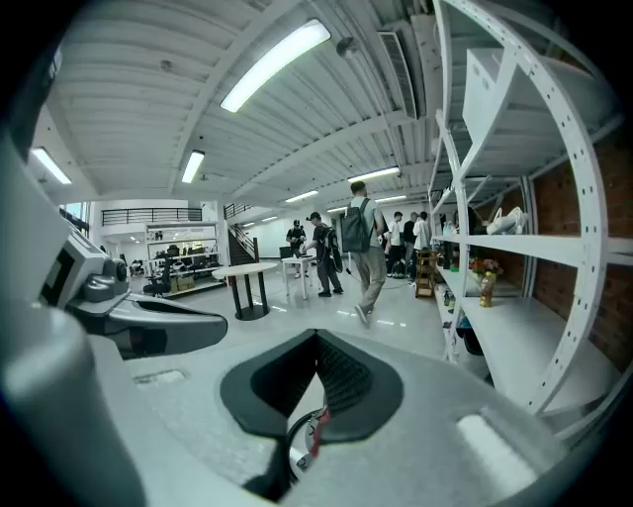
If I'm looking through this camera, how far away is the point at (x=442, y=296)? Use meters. Close to 1.662m.
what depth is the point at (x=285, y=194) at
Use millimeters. Around 4614mm.
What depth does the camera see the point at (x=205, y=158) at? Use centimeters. 215.5cm, roughly.
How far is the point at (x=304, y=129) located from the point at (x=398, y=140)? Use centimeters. Around 180.7cm, point to point.
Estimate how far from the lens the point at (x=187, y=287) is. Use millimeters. Somewhere near 2880mm.
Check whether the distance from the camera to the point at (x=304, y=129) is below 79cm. no
